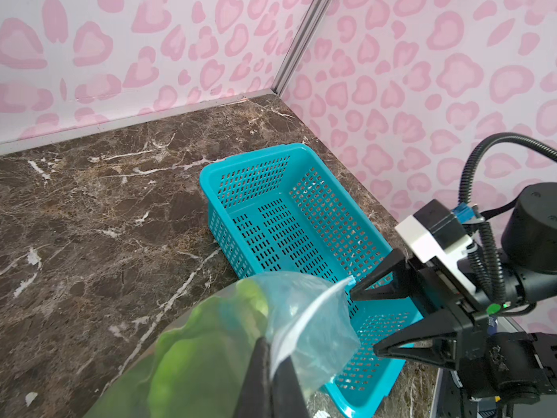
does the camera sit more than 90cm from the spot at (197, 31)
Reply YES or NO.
NO.
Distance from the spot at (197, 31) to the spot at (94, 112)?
23.6cm.
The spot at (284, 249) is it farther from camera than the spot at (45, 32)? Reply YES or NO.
YES.
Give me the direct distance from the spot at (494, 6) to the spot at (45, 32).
78.5cm.
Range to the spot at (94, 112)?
46.1cm.
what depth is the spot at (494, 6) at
54.2cm.
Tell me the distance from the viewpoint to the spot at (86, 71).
40.1cm.
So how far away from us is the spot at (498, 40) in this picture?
55.8cm.
